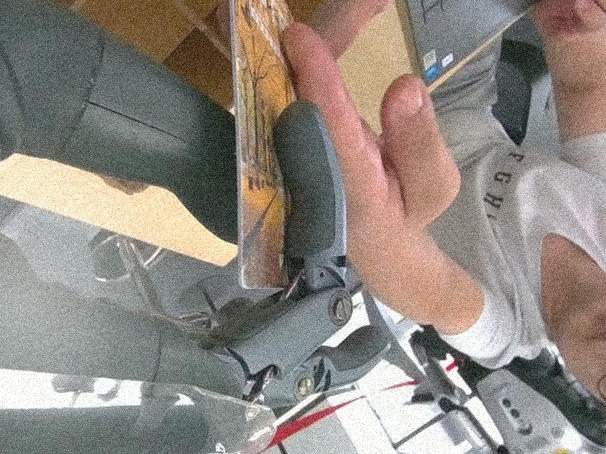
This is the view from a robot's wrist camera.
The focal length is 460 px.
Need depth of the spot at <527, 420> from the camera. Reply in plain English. Roughly 1.66 metres.
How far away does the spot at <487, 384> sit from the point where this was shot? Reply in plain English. About 1.79 metres from the camera.
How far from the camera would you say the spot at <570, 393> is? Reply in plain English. Close to 1.63 metres.
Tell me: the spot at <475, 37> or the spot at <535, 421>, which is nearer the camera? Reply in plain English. The spot at <475, 37> is in front.
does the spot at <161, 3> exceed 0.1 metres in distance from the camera yes
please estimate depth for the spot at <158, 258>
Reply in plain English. I'd say 1.94 metres.
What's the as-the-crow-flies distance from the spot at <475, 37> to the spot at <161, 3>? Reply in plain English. I get 0.43 metres.
